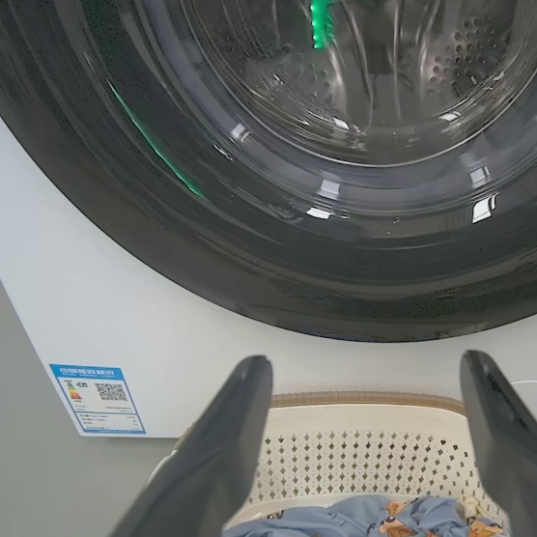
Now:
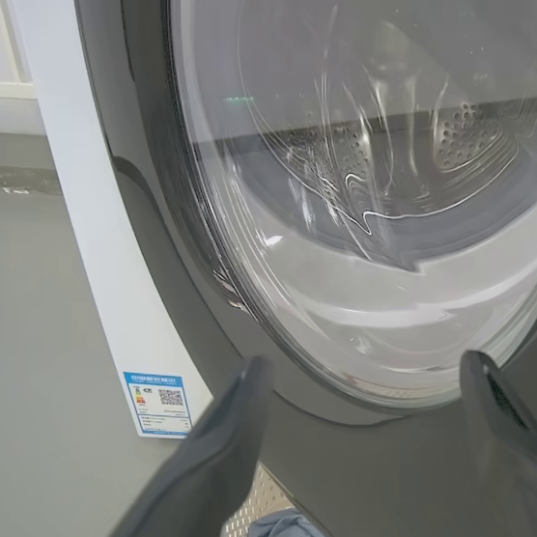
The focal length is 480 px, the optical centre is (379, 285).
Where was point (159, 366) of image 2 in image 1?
[93, 357]
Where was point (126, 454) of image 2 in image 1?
[68, 456]
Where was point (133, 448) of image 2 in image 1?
[77, 449]
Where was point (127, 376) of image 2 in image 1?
[55, 368]
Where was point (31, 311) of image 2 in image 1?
out of view
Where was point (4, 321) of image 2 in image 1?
out of view
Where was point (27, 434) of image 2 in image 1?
out of view
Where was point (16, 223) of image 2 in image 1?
out of view
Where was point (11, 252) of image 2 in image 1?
out of view
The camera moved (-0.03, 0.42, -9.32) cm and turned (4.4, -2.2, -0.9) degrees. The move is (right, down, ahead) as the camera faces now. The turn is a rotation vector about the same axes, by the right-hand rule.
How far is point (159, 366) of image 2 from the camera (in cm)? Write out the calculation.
In image 1: (93, 357)
Lens distortion: small
Without the rotation = (93, 357) rotated by (-4.4, 2.2, 0.9) degrees = (112, 389)
Parallax in x = 112 − 159 = -47 px
Pixels from centre = 112 − 379 = -267 px
Depth = (focal length × move right − pixels from centre × move ahead) / parallax = (480 × (-0.03) − (-267) × (-9.32)) / (-47) = (-14.4 − 2488.44) / (-47) = -2502.84 / (-47) = 53.3 cm
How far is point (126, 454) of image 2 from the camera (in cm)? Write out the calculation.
In image 1: (68, 456)
Lens distortion: too large to triangulate
Depth ≈ 58.8 cm
